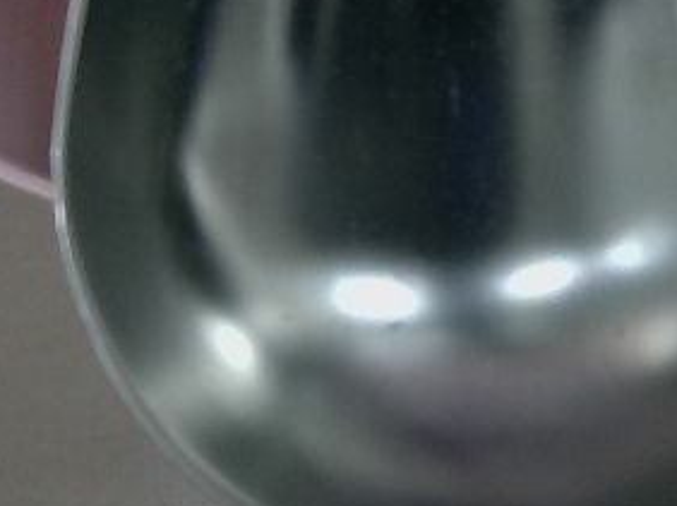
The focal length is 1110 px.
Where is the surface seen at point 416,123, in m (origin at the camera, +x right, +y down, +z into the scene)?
(0.009, -0.015, 0.129)

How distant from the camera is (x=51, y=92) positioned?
149 millimetres

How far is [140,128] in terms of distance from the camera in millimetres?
131

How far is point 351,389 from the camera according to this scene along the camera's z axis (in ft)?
0.41

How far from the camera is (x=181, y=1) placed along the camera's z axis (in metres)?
0.13

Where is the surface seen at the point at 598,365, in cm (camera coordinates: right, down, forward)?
(2.9, 1.3, 12.6)

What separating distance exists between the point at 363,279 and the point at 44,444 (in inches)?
7.50

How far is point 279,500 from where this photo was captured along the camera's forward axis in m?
0.12

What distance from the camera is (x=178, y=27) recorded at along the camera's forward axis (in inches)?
5.16

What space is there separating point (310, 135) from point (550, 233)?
1.19 inches

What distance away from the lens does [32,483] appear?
0.993 ft

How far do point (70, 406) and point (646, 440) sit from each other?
0.638 feet

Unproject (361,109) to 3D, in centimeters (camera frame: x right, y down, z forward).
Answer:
(0.3, -1.7, 12.9)

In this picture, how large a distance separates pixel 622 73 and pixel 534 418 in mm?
42

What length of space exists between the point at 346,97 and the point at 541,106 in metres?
0.02

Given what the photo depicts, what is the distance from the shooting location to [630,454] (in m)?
0.12

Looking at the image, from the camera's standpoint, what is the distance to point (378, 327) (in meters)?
0.13
